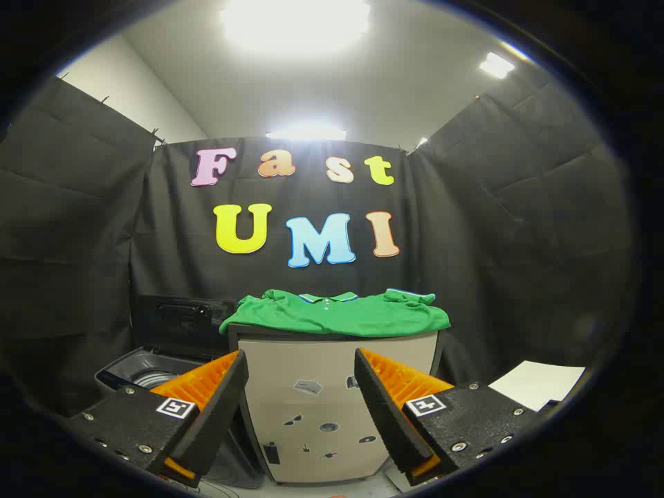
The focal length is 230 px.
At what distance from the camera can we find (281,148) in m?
1.331

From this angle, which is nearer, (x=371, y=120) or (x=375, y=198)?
(x=375, y=198)

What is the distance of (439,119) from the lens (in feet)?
7.553

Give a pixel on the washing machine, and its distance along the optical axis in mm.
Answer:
[146, 373], 421 mm

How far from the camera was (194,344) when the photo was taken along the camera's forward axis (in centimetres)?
54.5

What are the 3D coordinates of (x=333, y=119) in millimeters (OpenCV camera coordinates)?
(79, -1894, 2445)

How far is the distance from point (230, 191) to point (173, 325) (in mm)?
927

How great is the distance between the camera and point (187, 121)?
1.748m

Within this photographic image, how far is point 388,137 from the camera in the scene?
9.323 feet

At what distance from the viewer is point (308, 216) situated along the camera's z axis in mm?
1228

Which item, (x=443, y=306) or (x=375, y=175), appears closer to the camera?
(x=443, y=306)

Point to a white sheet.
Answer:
(538, 384)

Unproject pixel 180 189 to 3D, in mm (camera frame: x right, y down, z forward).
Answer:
(-853, -407, 1051)

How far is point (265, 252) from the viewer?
1.143 m

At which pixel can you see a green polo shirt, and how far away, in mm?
(336, 315), 400 mm

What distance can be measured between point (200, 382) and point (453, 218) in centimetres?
127.7

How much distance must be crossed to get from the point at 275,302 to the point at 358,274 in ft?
2.614

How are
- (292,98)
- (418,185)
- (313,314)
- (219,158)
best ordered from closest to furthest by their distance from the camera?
1. (313,314)
2. (219,158)
3. (418,185)
4. (292,98)

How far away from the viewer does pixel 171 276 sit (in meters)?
0.924

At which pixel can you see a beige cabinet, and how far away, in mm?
(333, 401), 330 mm

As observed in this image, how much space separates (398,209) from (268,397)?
1292mm
